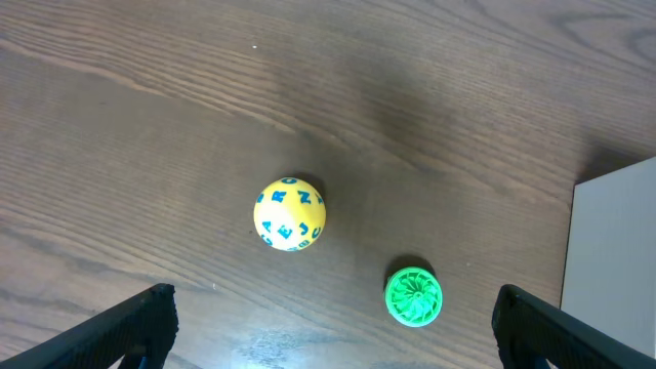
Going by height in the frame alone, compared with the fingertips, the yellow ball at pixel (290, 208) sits higher.
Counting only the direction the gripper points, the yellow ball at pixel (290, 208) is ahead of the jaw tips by 17.3 cm.
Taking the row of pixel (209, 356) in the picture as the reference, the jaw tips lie above it.
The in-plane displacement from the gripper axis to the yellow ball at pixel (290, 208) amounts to 3.3 cm to the left and 6.9 cm down.
